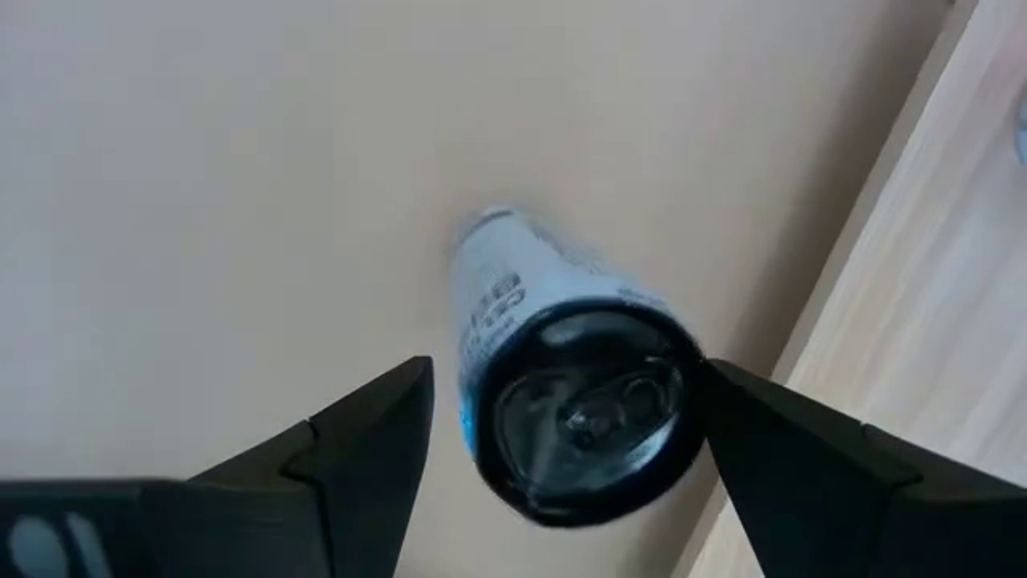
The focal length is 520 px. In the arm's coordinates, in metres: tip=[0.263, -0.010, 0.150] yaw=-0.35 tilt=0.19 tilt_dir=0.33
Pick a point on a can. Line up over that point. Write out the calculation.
Can: at (580, 352)
Spot straight below the gripper: (570, 379)
Error right in the image ≈ 0.000 m
Error up in the image ≈ 0.009 m
Image right, in the arm's axes = (cos(yaw), sin(yaw)) = (cos(-0.35), sin(-0.35)) = (0.939, -0.343)
Image up, in the arm's axes = (-sin(yaw), cos(yaw)) = (0.343, 0.939)
Move = error right · image right + error up · image up = 0.000 · (0.939, -0.343) + 0.009 · (0.343, 0.939) = (0.003, 0.008) m
Goal = tip + move = (0.263, -0.010) + (0.003, 0.008) = (0.266, -0.002) m
Distance to move = √(0.003² + 0.008²) = 0.009 m
Lined up already (within 0.02 m)? 0.009 < 0.02, so yes
